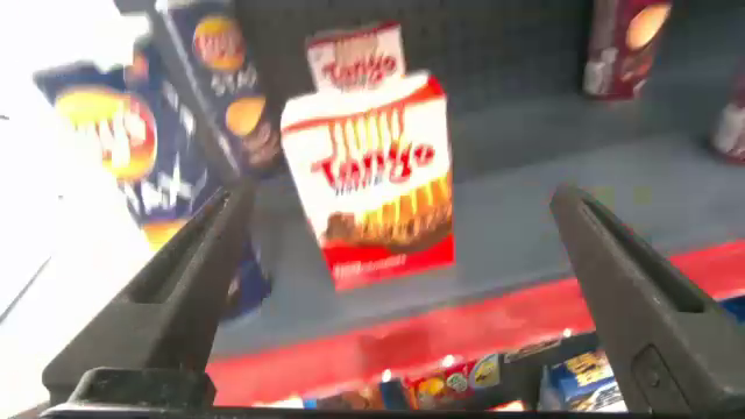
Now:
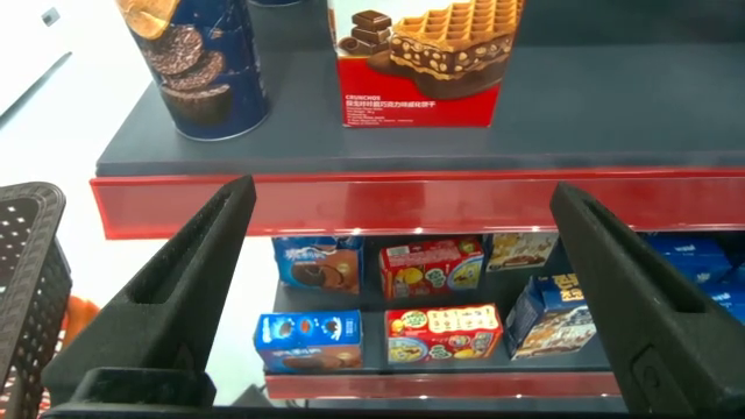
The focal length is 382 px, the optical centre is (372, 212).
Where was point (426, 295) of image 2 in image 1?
[452, 401]
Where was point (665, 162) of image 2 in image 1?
hidden
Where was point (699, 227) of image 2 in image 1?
hidden
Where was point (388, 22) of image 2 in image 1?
[352, 217]
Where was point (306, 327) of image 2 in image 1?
out of view
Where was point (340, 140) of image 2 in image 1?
[335, 303]
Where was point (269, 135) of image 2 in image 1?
[276, 311]
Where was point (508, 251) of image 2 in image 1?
hidden
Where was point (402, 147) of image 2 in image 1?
[387, 299]
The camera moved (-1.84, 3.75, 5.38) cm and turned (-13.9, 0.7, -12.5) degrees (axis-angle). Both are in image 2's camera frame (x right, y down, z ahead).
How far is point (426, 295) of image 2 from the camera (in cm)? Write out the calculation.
In image 1: (452, 401)
Lens distortion: small
Without the rotation = (452, 401) rotated by (13.9, -0.7, 12.5) degrees = (411, 307)
Parallax in x = 411 − 426 = -15 px
Pixels from centre = 411 − 372 = 39 px
Depth = (focal length × move right − pixels from centre × move ahead) ÷ parallax = (382 × (-1.84) − 39 × 5.38) ÷ (-15) = (-702.88 − 209.82) ÷ (-15) = -912.7 ÷ (-15) = 60.8 cm
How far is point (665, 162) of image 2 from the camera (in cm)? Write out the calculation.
In image 1: hidden, so can't triangulate
Depth by eye ≈ 23.5 cm
